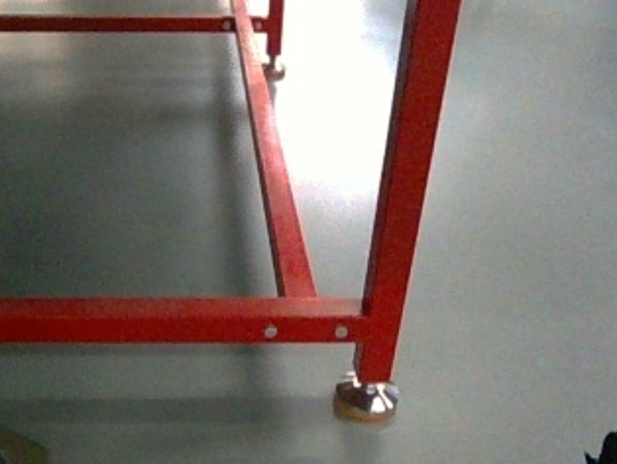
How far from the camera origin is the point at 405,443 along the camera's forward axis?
3.072ft

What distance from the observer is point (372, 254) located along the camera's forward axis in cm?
88.2

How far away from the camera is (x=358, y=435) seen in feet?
3.076

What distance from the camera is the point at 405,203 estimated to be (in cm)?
82.9

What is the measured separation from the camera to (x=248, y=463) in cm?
88.2

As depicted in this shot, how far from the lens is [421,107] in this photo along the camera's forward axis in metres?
0.778

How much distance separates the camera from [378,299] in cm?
88.7

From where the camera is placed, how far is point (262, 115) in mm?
1450

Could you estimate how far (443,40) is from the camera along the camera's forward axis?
74.9cm
